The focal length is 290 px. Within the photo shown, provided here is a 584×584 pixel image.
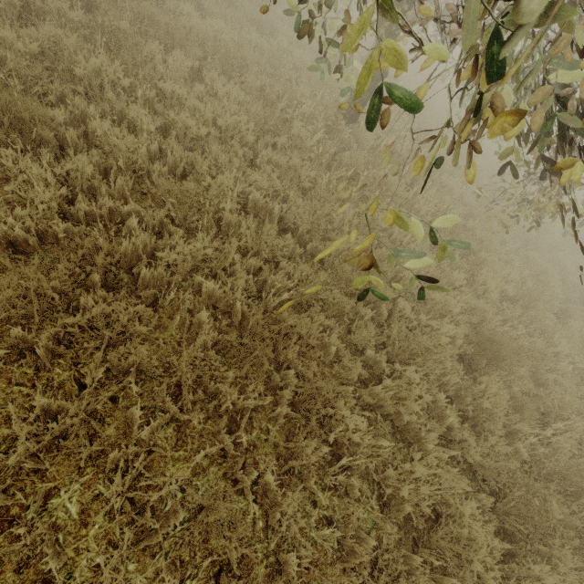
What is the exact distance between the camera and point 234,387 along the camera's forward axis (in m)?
3.00

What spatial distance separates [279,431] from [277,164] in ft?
13.8

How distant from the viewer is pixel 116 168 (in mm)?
3473

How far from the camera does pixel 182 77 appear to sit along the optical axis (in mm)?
4863

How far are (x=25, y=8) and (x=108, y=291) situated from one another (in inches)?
186

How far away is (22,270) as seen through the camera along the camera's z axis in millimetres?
2230

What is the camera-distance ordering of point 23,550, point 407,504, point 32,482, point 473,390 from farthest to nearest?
1. point 473,390
2. point 407,504
3. point 32,482
4. point 23,550

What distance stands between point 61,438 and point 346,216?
172 inches

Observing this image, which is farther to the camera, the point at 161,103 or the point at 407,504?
the point at 161,103

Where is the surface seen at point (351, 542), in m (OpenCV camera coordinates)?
(0.55, 2.29, 2.67)

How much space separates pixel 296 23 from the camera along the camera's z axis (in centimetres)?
272

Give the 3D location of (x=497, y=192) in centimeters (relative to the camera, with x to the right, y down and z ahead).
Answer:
(628, -302, 891)

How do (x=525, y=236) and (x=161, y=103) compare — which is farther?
(x=525, y=236)

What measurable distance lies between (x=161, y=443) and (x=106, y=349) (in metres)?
0.98

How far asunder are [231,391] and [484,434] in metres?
3.61

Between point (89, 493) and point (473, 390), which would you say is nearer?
point (89, 493)

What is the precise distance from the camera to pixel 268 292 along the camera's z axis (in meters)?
3.85

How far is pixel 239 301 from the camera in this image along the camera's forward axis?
3.28m

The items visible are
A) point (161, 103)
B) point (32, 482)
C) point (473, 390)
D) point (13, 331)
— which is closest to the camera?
point (32, 482)

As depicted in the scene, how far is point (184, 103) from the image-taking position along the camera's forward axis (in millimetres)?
4965

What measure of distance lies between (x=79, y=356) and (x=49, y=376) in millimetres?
244

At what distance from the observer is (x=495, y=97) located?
1.37m

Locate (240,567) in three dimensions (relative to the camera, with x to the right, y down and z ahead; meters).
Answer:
(-0.40, 2.15, 2.28)
